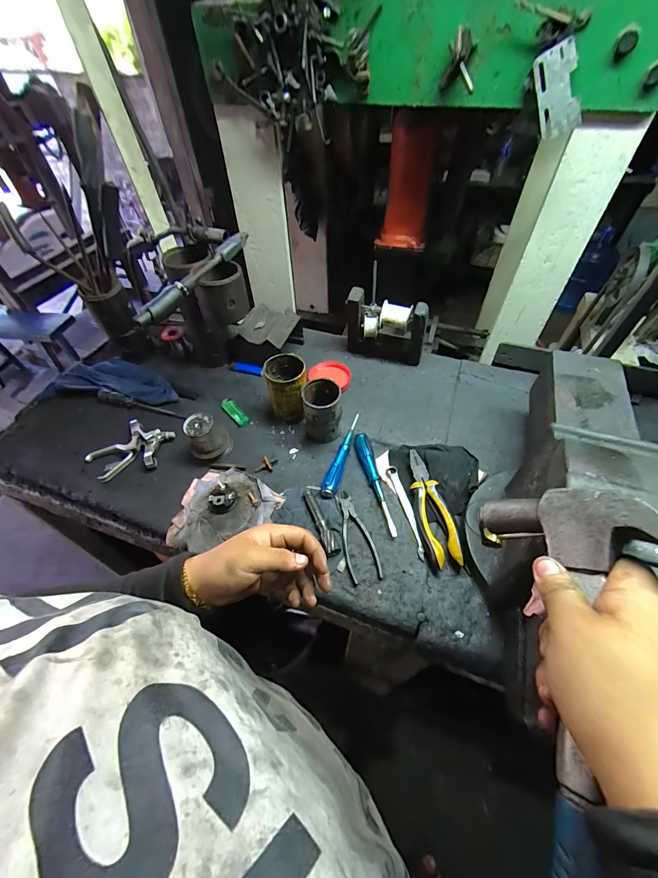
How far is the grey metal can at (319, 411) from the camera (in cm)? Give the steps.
Edge pixels: (320, 378), (322, 443)
True span across the line of sight ~ 11.9 cm
Apparent span = sqrt((322 - 320)**2 + (443 - 378)**2) = 65 px
Focal length ~ 340 px
Distance from the camera = focal length * true span / apparent span = 340 * 11.9 / 65 = 62.2 cm
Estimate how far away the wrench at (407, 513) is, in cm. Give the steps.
Edge pixels: (389, 466), (425, 557)
True span across the line of sight ~ 15.8 cm
Apparent span = sqrt((425 - 389)**2 + (557 - 466)**2) = 98 px
Distance from the camera = focal length * true span / apparent span = 340 * 15.8 / 98 = 54.8 cm
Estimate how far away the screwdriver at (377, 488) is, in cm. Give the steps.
Edge pixels: (358, 433), (393, 539)
True span across the line of sight ~ 18.9 cm
Apparent span = sqrt((393 - 358)**2 + (539 - 433)**2) = 112 px
Distance from the camera = focal length * true span / apparent span = 340 * 18.9 / 112 = 57.4 cm
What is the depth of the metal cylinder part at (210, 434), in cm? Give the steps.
Edge pixels: (196, 413), (216, 460)
True span across the line of sight ~ 9.4 cm
Apparent span = sqrt((216 - 196)**2 + (460 - 413)**2) = 51 px
Distance from the camera = focal length * true span / apparent span = 340 * 9.4 / 51 = 62.7 cm
